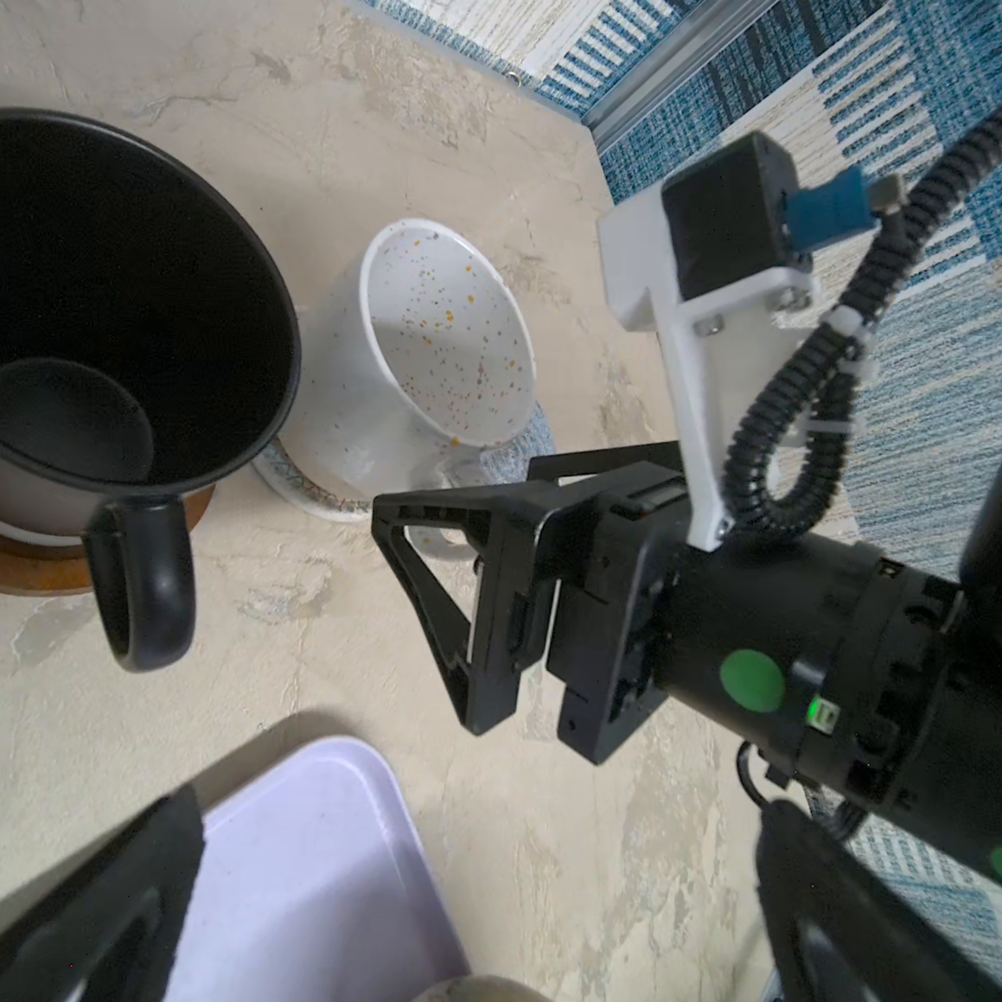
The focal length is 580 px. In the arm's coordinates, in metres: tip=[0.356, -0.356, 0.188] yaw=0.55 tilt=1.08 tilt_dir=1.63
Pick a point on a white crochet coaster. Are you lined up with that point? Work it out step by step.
White crochet coaster: pixel (309, 489)
Spot straight below the gripper: (161, 810)
Offset right in the image ≈ 0.035 m
Offset up in the image ≈ 0.125 m
Image right, in the arm's axes = (cos(yaw), sin(yaw)) = (cos(0.55), sin(0.55)) = (0.853, 0.523)
Image up, in the arm's axes = (-sin(yaw), cos(yaw)) = (-0.523, 0.853)
Move = offset right × image right + offset up × image up = 0.035 × (0.853, 0.523) + 0.125 × (-0.523, 0.853) = (-0.036, 0.125) m
Goal = tip + move = (0.356, -0.356) + (-0.036, 0.125) = (0.320, -0.231) m
Distance to move = √((-0.036)² + 0.125²) = 0.130 m
Lined up (within 0.02 m)? 0.130 ≥ 0.02, so no
